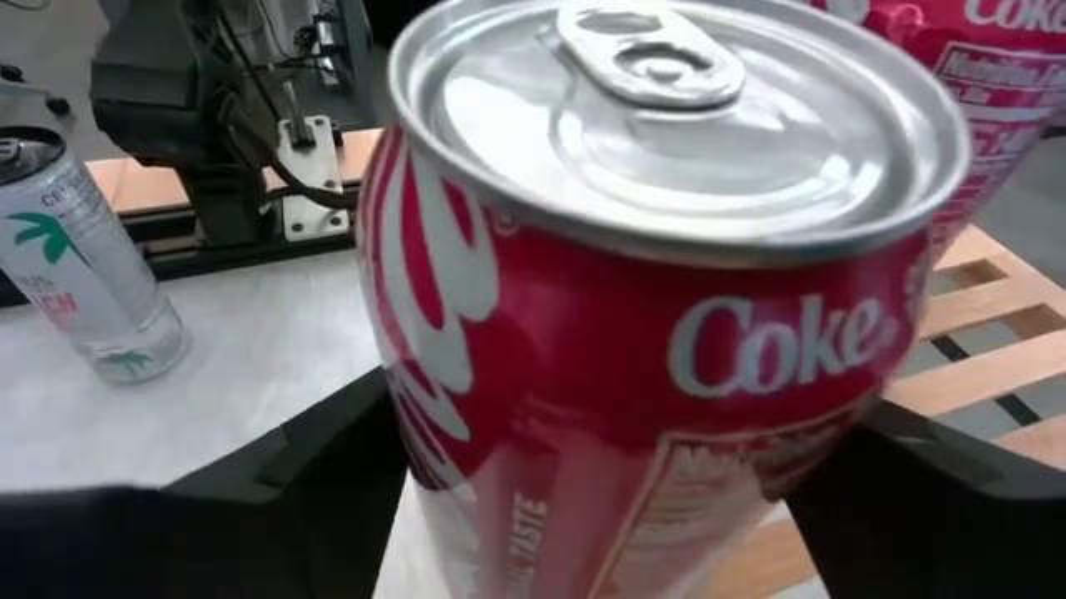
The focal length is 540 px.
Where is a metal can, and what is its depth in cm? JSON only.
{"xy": [668, 168], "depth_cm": 6.0}
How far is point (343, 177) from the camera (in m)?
0.505
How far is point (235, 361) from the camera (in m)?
0.377
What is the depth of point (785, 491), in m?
0.074
